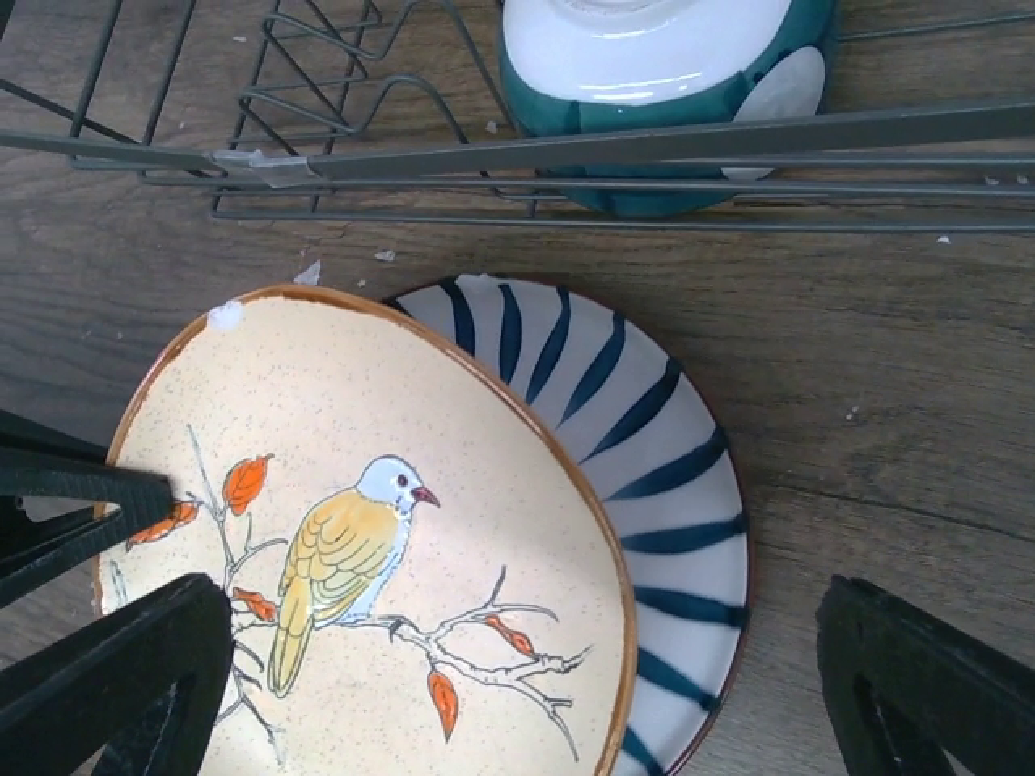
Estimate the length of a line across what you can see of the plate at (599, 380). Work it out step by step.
True span ≈ 16.1 cm
Edge pixels: (516, 280), (719, 706)
Apparent span = √((719 − 516)² + (706 − 280)²) = 472 px
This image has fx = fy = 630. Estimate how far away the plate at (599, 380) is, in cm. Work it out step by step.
Depth = focal length × true span ÷ apparent span = 630 × 16.1 ÷ 472 = 21.5 cm
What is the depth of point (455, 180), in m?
0.253
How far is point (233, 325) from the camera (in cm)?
20.4
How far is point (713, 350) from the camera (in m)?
0.230
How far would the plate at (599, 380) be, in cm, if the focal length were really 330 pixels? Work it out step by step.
Depth = focal length × true span ÷ apparent span = 330 × 16.1 ÷ 472 = 11.3 cm
